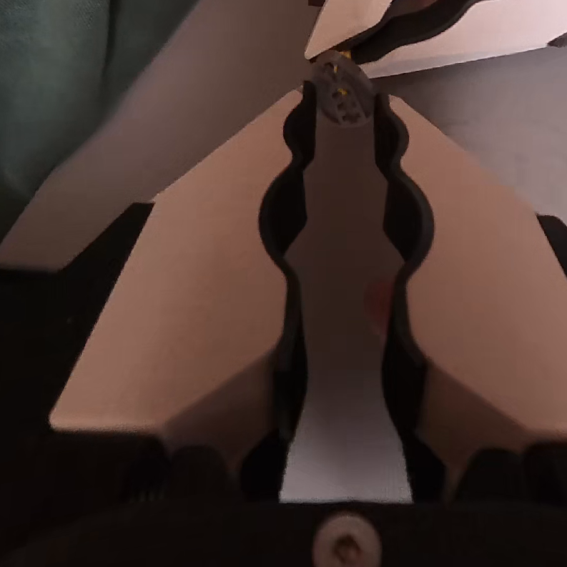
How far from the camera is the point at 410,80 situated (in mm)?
200

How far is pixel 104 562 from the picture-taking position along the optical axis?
0.190 feet

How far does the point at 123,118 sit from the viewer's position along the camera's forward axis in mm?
263

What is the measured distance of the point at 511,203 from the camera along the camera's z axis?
92 mm

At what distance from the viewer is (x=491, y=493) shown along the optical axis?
0.061m

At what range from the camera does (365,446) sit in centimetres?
19.6

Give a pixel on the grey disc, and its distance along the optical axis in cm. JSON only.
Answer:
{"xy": [342, 94], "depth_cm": 14.3}

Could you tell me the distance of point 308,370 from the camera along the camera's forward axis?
0.207 meters

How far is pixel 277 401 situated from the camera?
7.8cm
